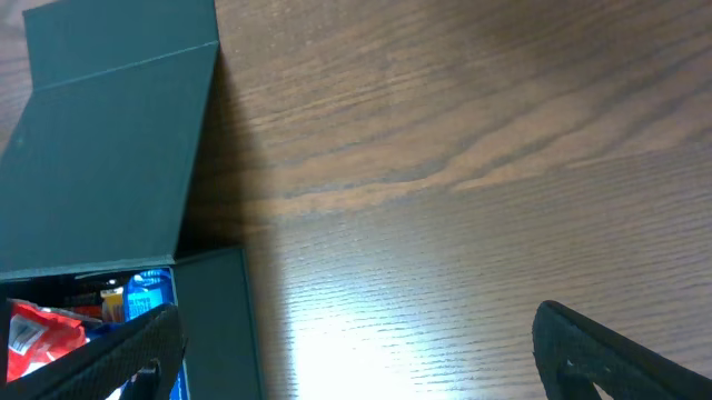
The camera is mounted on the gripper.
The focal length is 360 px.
Which direction, left or right, aligns the end effector with the blue packet?
(a) left
(b) right
a
Would a 5 cm advance of the TCP along its approach vector fall short of the blue packet?
(a) Yes
(b) No
a
